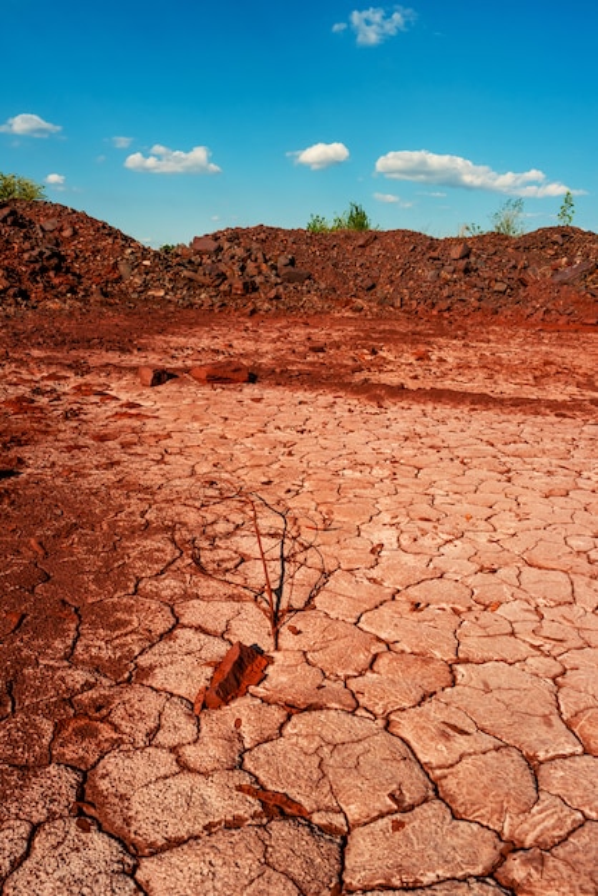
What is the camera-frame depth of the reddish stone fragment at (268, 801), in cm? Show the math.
Edge pixels: (237, 790), (308, 811)
Actual size across the view ~ 18.9 cm
Size in the image = sqrt((308 - 237)**2 + (811 - 790)**2) = 74 px
Focal length ~ 680 px
Distance = focal length * actual size / size in the image = 680 * 18.9 / 74 = 173.7 cm
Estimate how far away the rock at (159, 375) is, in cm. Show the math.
Edge pixels: (137, 372), (177, 376)
Actual size across the view ~ 36.6 cm
Size in the image = sqrt((177 - 137)**2 + (376 - 372)**2) = 40 px
Distance = focal length * actual size / size in the image = 680 * 36.6 / 40 = 622.2 cm
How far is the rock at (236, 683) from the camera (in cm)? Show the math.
Edge pixels: (256, 645), (196, 714)
Actual size across the view ~ 29.1 cm
Size in the image = sqrt((256 - 196)**2 + (714 - 645)**2) = 91 px
Distance = focal length * actual size / size in the image = 680 * 29.1 / 91 = 217.5 cm
